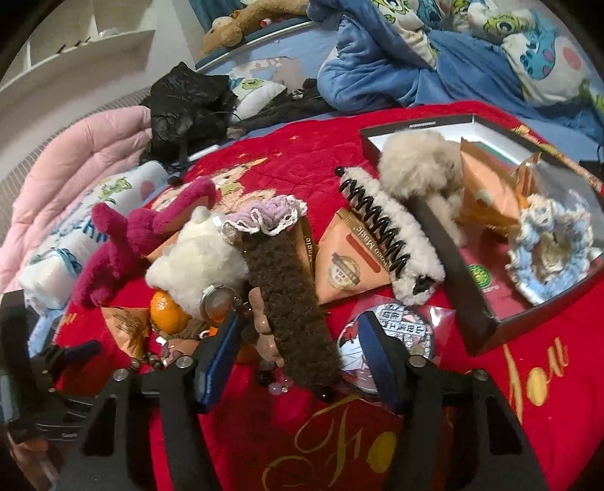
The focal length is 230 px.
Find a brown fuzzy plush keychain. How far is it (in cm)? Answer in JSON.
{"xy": [302, 342], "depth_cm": 10.6}
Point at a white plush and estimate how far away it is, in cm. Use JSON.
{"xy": [200, 260], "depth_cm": 11.5}
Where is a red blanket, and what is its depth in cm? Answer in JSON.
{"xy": [267, 442], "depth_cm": 9.2}
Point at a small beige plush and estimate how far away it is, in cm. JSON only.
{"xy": [418, 162], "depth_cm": 13.0}
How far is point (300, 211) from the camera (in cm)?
13.5
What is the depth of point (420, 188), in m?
0.134
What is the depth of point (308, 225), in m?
0.141
